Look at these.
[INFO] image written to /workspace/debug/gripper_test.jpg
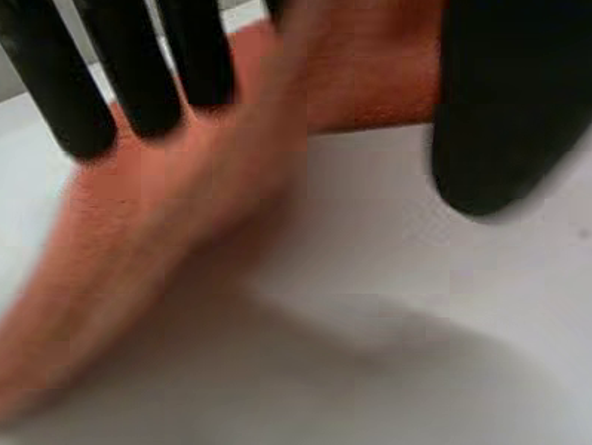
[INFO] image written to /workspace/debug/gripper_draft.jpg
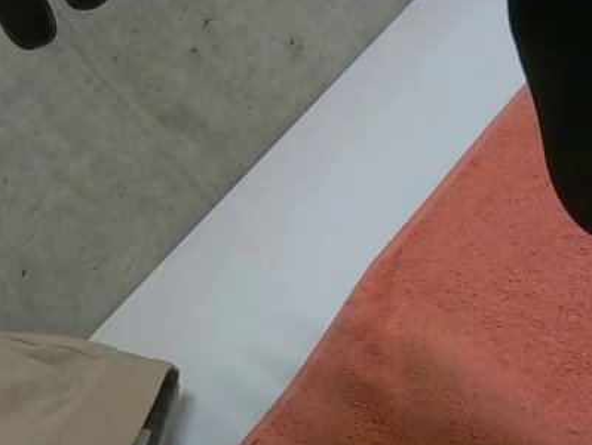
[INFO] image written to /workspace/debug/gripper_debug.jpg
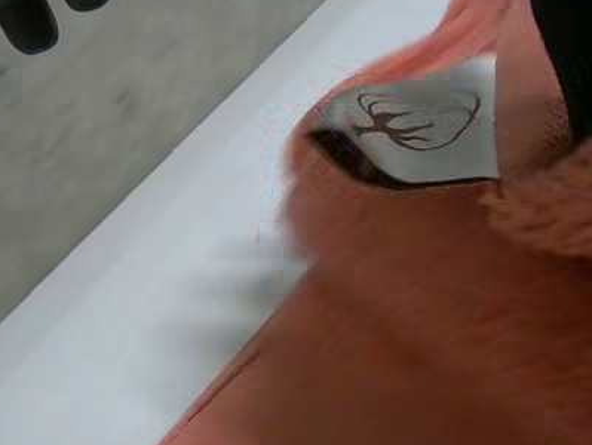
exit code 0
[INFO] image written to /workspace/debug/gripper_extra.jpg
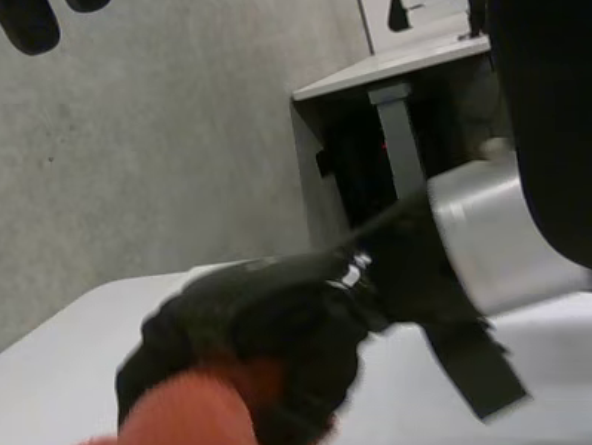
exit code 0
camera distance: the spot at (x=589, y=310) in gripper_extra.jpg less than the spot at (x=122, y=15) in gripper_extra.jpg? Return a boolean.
True
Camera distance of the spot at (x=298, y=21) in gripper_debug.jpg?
The z-distance from the camera to the spot at (x=298, y=21) in gripper_debug.jpg is 726mm.
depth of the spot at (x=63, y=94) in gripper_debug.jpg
The camera's distance to the spot at (x=63, y=94) in gripper_debug.jpg comes out to 549mm.
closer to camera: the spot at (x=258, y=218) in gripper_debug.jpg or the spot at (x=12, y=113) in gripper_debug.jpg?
Between the spot at (x=258, y=218) in gripper_debug.jpg and the spot at (x=12, y=113) in gripper_debug.jpg, the lens is nearest to the spot at (x=258, y=218) in gripper_debug.jpg.
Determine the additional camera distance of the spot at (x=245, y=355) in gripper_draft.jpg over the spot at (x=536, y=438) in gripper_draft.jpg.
Along the optical axis, the spot at (x=245, y=355) in gripper_draft.jpg is offset behind the spot at (x=536, y=438) in gripper_draft.jpg by 166mm.
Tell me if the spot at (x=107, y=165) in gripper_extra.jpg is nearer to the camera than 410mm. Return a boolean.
False
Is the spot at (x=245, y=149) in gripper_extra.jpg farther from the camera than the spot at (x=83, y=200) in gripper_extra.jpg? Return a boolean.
True
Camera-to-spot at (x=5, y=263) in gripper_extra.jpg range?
In camera coordinates, the spot at (x=5, y=263) in gripper_extra.jpg has a depth of 764mm.
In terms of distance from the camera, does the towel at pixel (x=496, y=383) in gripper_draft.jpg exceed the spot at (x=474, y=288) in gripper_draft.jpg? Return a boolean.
False
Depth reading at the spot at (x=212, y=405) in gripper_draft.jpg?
The distance from the camera to the spot at (x=212, y=405) in gripper_draft.jpg is 378mm.
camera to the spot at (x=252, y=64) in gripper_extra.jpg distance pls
Along the camera's viewing axis, the spot at (x=252, y=64) in gripper_extra.jpg is 1521mm out.
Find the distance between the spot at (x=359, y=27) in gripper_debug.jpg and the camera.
The estimated depth of the spot at (x=359, y=27) in gripper_debug.jpg from the camera is 472mm.
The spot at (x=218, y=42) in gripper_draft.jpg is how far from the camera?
From the lens, the spot at (x=218, y=42) in gripper_draft.jpg is about 686mm away.
